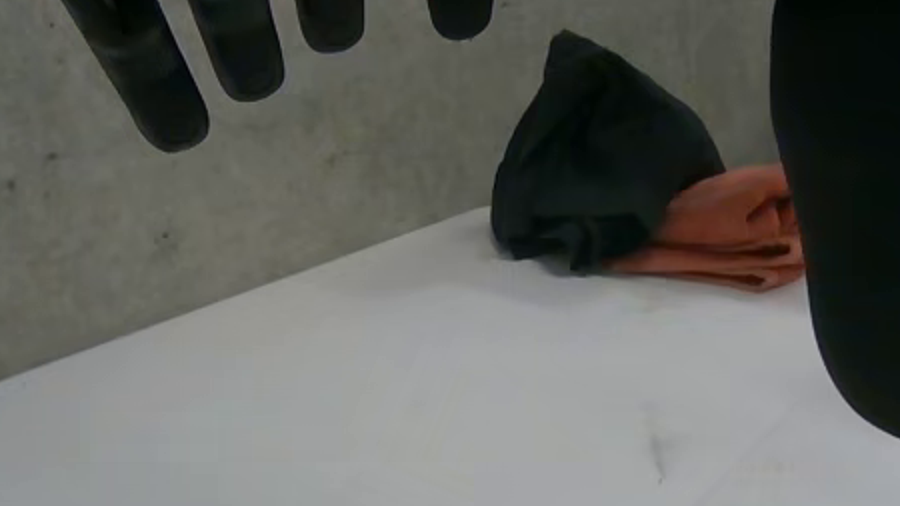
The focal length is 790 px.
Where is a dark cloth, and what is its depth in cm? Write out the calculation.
Location: (605, 147)
Edges: (570, 265), (648, 79)
Apparent size = sqrt((648 - 570)^2 + (265 - 79)^2) = 202 px
Actual size ≈ 19.0 cm
Distance = focal length * actual size / apparent size = 790 * 19.0 / 202 = 74.3 cm
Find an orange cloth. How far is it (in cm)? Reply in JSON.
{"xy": [729, 231], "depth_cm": 61.9}
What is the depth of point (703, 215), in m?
0.642
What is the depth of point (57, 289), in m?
0.670
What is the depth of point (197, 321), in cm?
72.9
